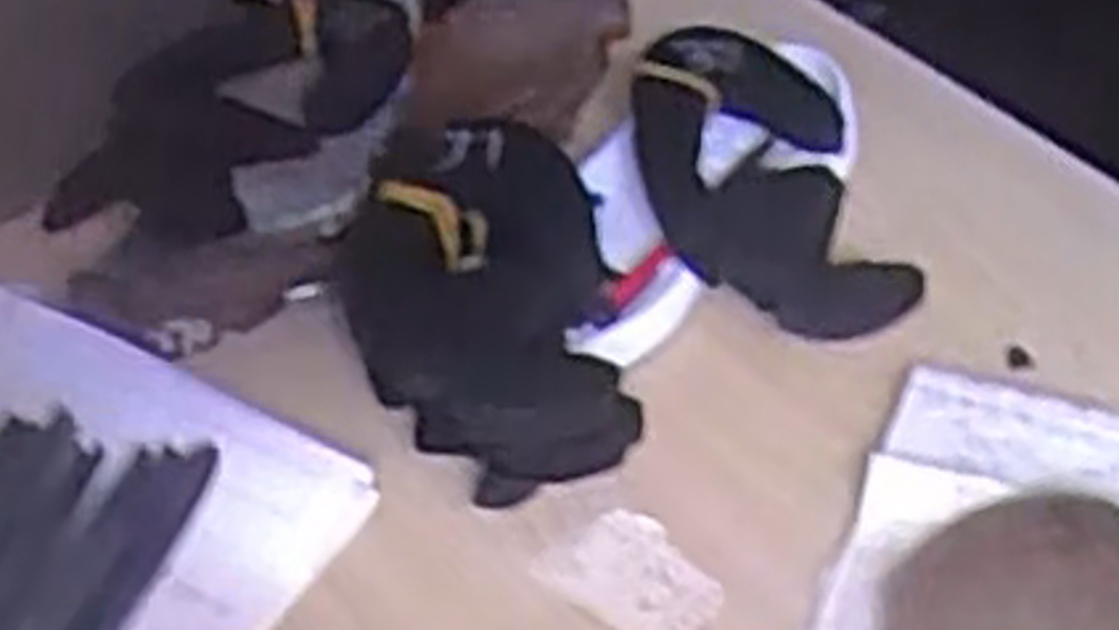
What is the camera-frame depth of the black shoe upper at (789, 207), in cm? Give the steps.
Edge pixels: (682, 27), (838, 342)
Physical size across the view ~ 16.0 cm
Apparent size = sqrt((838 - 682)**2 + (342 - 27)**2) = 352 px
Focal length ~ 1790 px
Distance from the camera = focal length * physical size / apparent size = 1790 * 16.0 / 352 = 81.4 cm
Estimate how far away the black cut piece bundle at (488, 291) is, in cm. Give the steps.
Edge pixels: (432, 128), (519, 503)
Physical size across the view ~ 15.9 cm
Apparent size = sqrt((519 - 432)**2 + (503 - 128)**2) = 385 px
Distance from the camera = focal length * physical size / apparent size = 1790 * 15.9 / 385 = 73.9 cm
